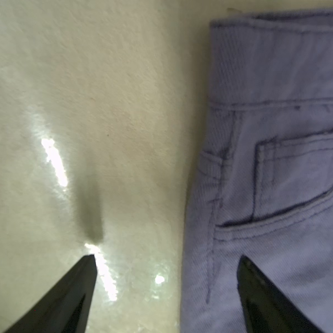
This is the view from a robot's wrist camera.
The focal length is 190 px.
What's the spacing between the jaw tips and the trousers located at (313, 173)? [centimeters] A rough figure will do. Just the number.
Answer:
10
